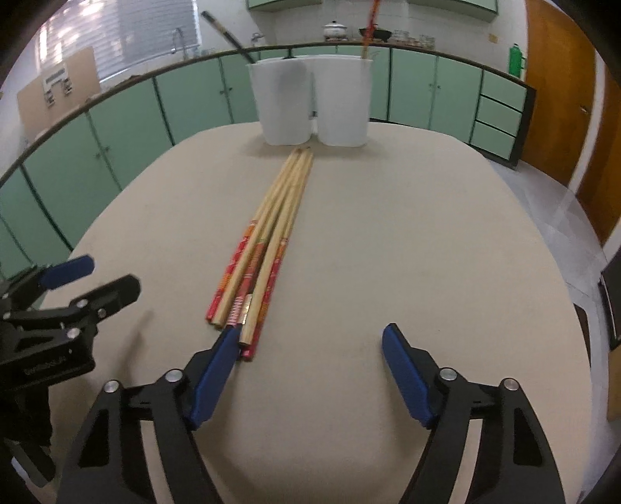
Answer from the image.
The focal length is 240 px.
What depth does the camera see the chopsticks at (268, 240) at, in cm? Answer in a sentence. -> The camera is 17.9 cm from the chopsticks at (268, 240).
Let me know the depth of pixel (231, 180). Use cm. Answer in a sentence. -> I'd estimate 24.6 cm.
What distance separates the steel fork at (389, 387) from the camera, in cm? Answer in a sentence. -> I don't see a steel fork.
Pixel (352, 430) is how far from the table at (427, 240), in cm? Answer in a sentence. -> My estimate is 14.3 cm.
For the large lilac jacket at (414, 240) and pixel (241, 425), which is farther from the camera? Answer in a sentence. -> I don't see the large lilac jacket anywhere in the frame.
